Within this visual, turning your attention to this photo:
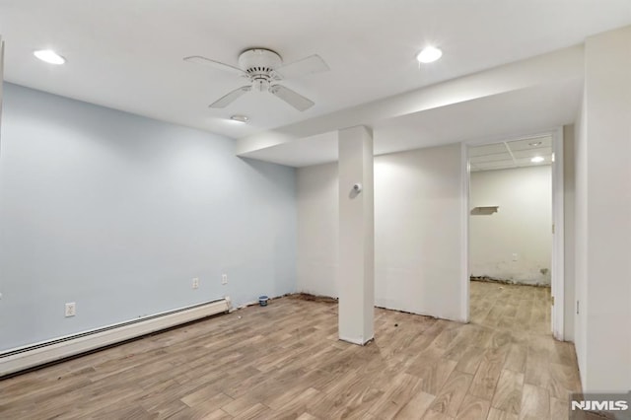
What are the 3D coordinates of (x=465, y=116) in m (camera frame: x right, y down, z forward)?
(1.39, -0.86, 2.78)

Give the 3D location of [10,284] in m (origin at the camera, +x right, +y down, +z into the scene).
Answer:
(-2.54, 0.62, 2.50)

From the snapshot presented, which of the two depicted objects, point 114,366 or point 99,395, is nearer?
point 99,395

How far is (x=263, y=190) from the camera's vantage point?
186 inches

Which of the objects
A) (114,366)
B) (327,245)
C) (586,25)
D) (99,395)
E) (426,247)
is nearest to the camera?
(586,25)

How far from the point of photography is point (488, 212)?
6203mm

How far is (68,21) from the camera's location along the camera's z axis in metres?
1.79

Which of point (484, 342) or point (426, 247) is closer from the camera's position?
point (484, 342)

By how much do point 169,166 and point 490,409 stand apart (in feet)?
12.4

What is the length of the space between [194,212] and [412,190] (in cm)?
287

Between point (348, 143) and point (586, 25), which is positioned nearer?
point (586, 25)

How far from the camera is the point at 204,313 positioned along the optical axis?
12.4ft

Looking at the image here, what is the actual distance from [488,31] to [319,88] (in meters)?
1.30

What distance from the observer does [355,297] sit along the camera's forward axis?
298cm

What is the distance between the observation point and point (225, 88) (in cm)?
267

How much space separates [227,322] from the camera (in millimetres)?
3682

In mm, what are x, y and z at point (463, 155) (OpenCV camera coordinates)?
(1802, -665, 3650)

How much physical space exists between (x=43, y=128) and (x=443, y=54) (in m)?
3.42

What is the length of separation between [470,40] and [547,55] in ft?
2.06

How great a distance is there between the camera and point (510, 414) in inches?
75.5

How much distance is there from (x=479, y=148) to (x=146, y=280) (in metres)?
4.65

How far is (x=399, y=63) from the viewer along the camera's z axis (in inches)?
88.7

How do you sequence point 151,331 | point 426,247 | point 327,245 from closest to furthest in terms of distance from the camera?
point 151,331 → point 426,247 → point 327,245
